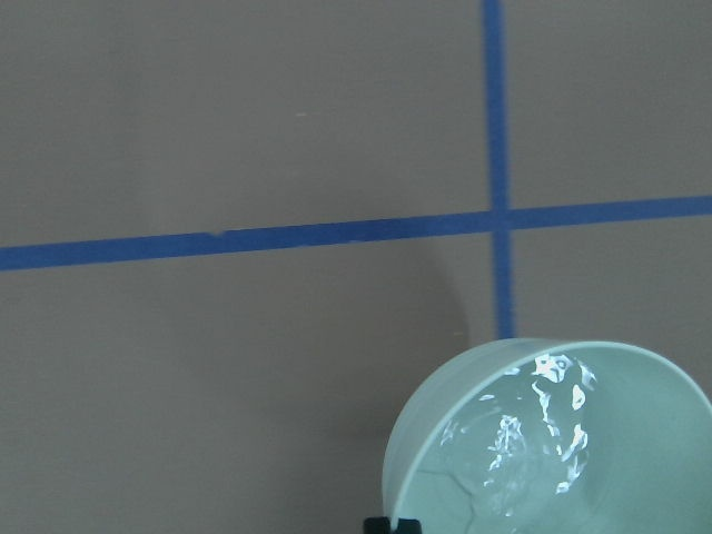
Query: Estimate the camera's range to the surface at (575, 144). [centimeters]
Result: ~25.3 cm
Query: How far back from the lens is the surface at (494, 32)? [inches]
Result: ~9.4 in
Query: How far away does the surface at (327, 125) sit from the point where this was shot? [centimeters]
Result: ~23.3 cm
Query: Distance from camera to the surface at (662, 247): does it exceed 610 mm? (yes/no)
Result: no
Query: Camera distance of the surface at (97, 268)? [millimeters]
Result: ~229 mm
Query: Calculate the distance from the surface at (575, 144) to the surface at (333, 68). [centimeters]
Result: ~12.3 cm
